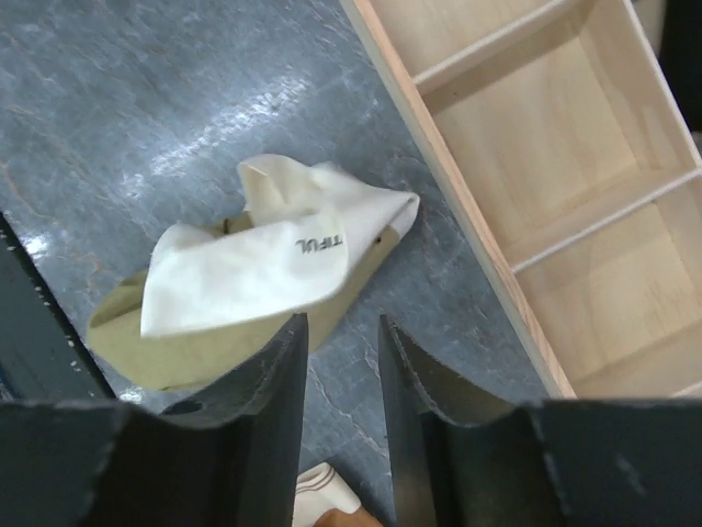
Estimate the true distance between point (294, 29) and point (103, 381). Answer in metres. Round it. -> 0.27 m.
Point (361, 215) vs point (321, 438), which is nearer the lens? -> Point (361, 215).
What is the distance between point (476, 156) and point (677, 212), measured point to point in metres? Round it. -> 0.12 m.
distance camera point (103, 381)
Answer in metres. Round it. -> 0.31 m.
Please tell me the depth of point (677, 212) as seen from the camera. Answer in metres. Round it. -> 0.25 m.
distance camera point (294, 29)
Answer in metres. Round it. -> 0.26 m.
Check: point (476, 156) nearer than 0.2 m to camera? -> No.
